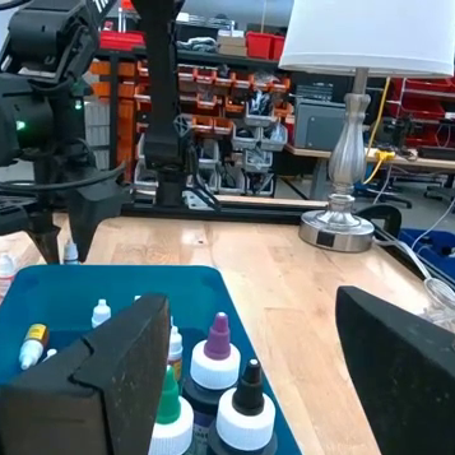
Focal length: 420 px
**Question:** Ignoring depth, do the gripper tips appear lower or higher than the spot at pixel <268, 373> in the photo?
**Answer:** In the photo, the gripper tips appear higher than the spot at pixel <268, 373>.

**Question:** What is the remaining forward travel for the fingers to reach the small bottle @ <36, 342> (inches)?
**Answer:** 7.9 in ahead.

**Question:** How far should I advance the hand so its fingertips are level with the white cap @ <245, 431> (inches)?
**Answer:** 1.9 in.

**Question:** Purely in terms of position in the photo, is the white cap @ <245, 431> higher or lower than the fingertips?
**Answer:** The white cap @ <245, 431> is lower in the photo.

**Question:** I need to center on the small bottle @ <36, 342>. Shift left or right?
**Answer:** The answer is left.

